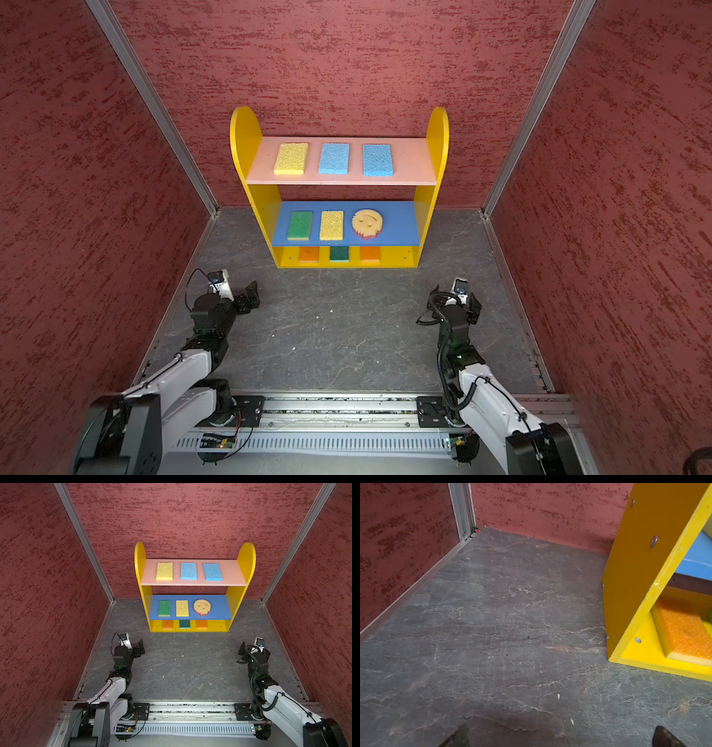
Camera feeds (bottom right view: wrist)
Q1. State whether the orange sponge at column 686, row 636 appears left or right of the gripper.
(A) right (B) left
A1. (A) right

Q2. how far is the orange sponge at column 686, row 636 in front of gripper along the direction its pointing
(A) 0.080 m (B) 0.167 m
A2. (B) 0.167 m

